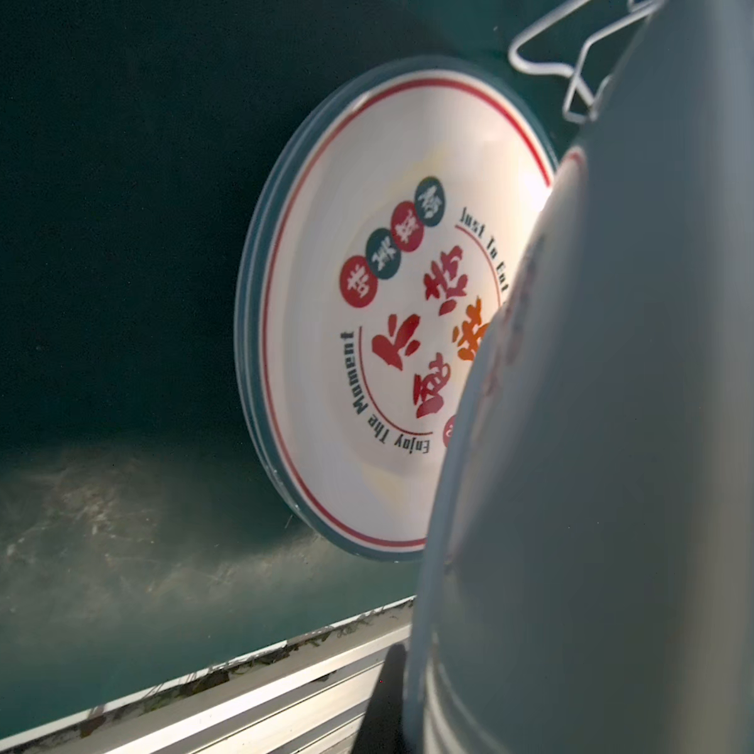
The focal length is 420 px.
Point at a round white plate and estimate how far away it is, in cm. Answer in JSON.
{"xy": [407, 186], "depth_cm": 16.6}
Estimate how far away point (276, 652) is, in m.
0.201
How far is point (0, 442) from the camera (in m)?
0.117
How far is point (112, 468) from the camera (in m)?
0.135
